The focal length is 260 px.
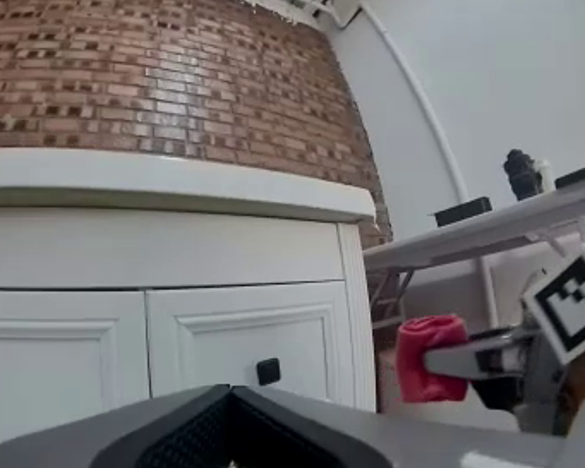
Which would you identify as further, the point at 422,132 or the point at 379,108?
the point at 379,108

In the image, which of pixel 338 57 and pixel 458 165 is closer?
pixel 458 165

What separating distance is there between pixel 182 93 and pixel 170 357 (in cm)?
100.8

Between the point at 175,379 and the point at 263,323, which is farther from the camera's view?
the point at 263,323

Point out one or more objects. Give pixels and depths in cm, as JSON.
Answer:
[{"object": "brick wall", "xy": [67, 60], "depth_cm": 65.7}, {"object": "cabinet", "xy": [31, 336], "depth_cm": 16.4}, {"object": "cloth", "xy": [414, 374], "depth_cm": 25.1}]

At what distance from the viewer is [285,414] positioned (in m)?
0.078

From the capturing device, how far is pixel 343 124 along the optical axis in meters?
1.439

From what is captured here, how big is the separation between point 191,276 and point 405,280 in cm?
98.9

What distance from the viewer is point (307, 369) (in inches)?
13.43

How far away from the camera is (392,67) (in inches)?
54.66

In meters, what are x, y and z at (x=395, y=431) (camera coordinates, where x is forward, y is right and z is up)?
(0.068, 0.035, -0.059)

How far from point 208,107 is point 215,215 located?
82.8 centimetres

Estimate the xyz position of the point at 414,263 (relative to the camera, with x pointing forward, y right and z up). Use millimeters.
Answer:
(875, 413, -92)

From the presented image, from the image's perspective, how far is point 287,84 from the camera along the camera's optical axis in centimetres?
127.1

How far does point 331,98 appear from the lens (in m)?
1.458

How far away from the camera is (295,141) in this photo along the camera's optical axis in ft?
3.850

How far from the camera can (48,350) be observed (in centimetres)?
17.1

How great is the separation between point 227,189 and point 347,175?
1105 millimetres
